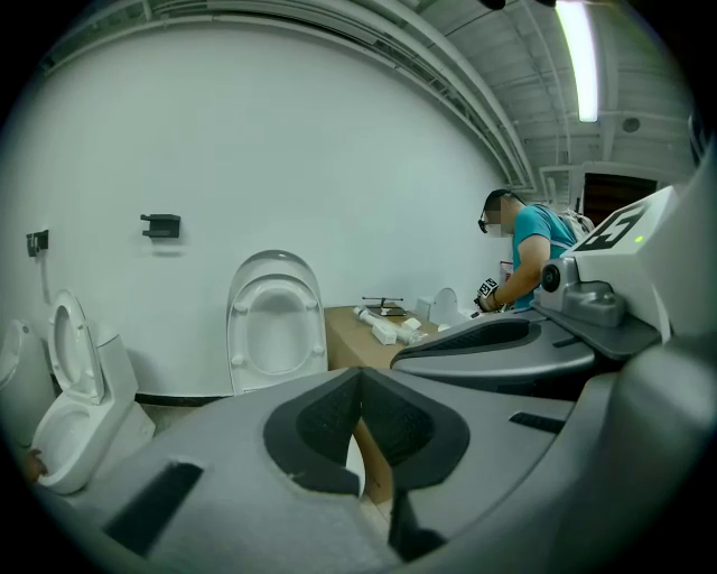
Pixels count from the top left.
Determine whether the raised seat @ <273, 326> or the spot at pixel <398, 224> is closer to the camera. The raised seat @ <273, 326>
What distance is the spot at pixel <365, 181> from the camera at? 964mm
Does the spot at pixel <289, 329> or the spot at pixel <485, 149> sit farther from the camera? The spot at pixel <485, 149>
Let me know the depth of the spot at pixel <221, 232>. 653mm
